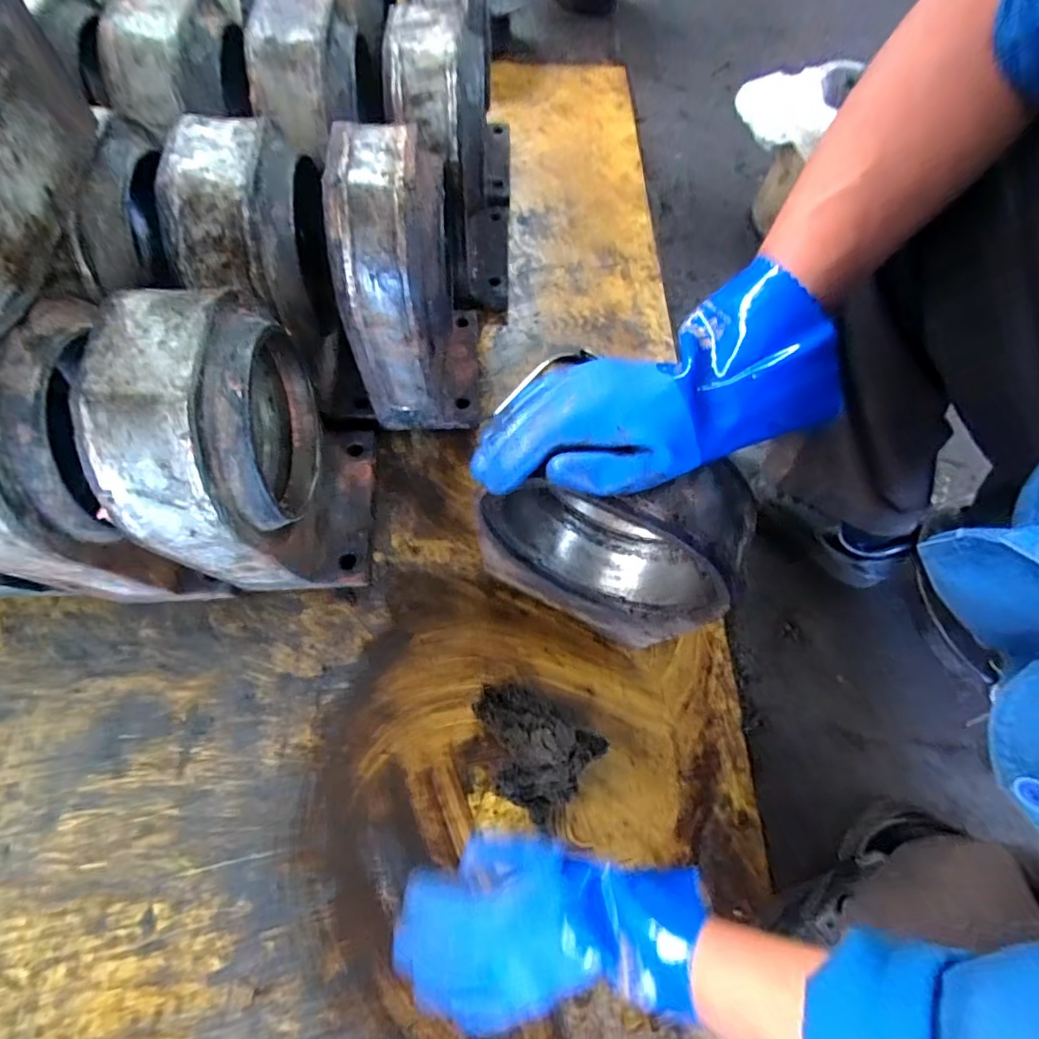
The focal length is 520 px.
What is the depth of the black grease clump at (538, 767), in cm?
54.3
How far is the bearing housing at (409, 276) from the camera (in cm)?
62.2
